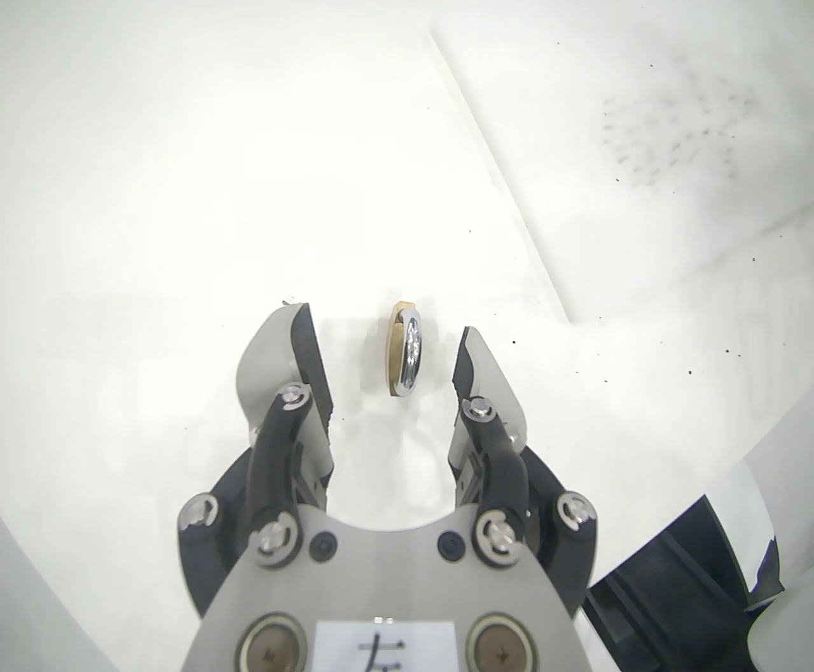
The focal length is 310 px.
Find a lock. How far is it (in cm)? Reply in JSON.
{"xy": [404, 357], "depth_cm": 14.1}
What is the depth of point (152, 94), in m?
0.163
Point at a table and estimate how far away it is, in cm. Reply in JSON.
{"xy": [191, 191], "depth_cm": 16.6}
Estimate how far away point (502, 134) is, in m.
0.175
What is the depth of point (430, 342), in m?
0.178
